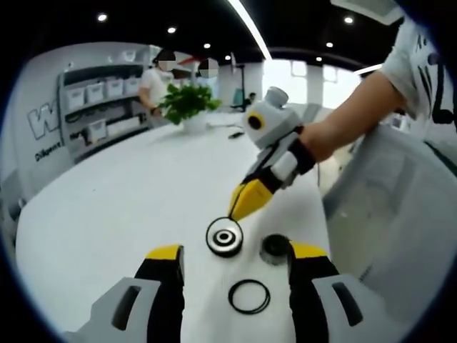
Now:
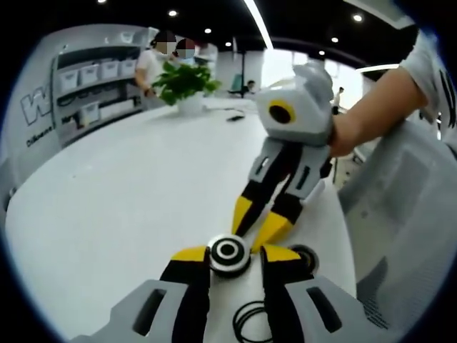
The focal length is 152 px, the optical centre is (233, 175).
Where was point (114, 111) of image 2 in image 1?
[121, 129]
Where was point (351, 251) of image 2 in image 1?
[329, 240]
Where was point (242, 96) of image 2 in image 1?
[244, 110]
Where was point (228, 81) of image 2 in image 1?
[229, 95]
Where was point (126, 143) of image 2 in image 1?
[139, 160]
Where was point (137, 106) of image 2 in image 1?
[143, 123]
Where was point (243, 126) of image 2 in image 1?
[243, 142]
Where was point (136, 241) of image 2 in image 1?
[157, 235]
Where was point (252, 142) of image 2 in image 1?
[249, 156]
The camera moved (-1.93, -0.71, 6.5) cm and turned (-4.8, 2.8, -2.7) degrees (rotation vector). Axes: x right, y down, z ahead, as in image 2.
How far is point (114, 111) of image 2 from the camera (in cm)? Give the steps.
Same point in image 1: (121, 129)
Lens distortion: too large to triangulate
Depth ≈ 165.7 cm
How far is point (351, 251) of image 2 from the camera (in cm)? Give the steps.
Same point in image 1: (329, 240)
Lens distortion: too large to triangulate
Depth ≈ 13.3 cm
